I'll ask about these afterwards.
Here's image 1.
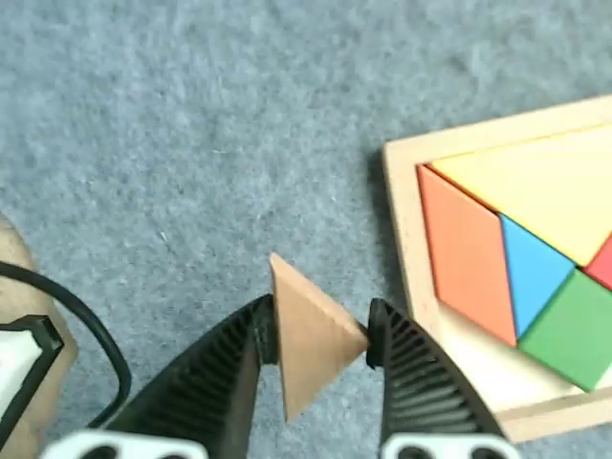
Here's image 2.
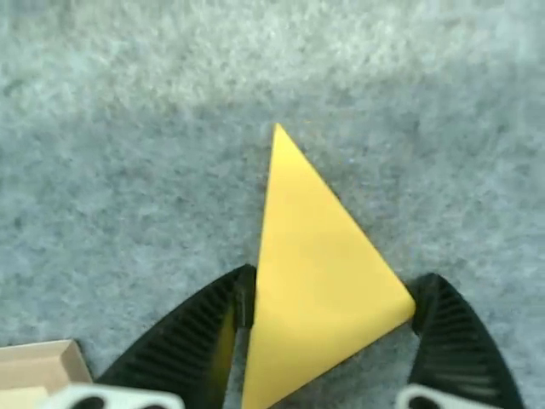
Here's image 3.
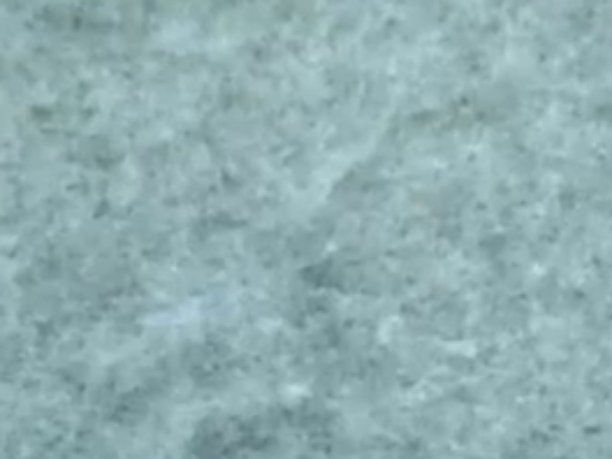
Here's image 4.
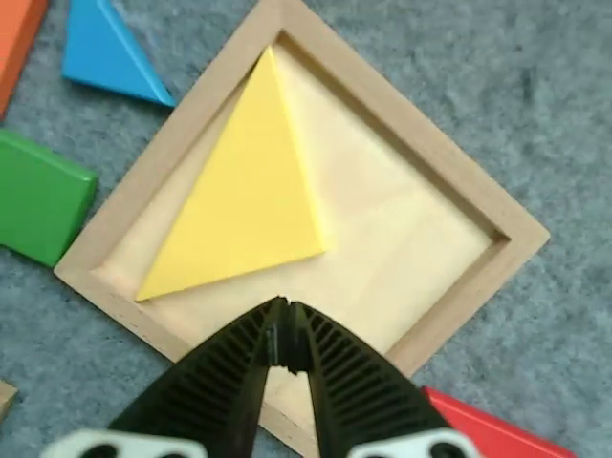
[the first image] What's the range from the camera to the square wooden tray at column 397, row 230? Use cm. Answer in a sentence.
I'd estimate 15.2 cm.

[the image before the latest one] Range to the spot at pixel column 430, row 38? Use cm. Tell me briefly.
Close to 13.3 cm.

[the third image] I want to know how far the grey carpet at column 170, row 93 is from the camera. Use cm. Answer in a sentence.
I'd say 12.8 cm.

